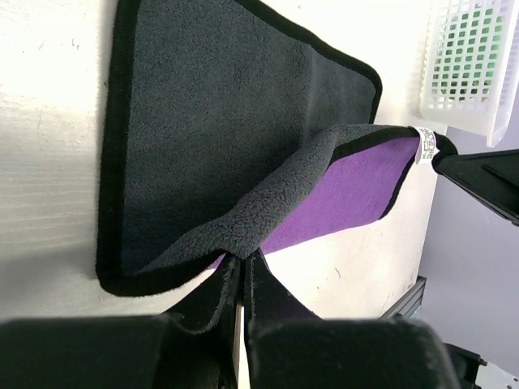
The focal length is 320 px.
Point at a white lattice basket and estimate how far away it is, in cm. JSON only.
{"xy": [471, 74], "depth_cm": 41.5}
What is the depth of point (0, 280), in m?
0.12
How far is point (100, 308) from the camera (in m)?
0.16
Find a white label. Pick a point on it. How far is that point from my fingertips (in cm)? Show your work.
Where the fingertips would meet: pixel (247, 249), depth ≈ 14.8 cm
White label: pixel (426, 151), depth ≈ 28.5 cm
Ahead = object depth − fingertip depth = 28.5 − 14.8 = 13.7 cm
Right of the fingertips ≈ 15.5 cm
Down from the fingertips ≈ -6.5 cm
Distance = √(ahead² + right² + down²) = √(13.7² + 15.5² + (-6.5)²) = 21.7 cm
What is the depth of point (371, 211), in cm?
31.6
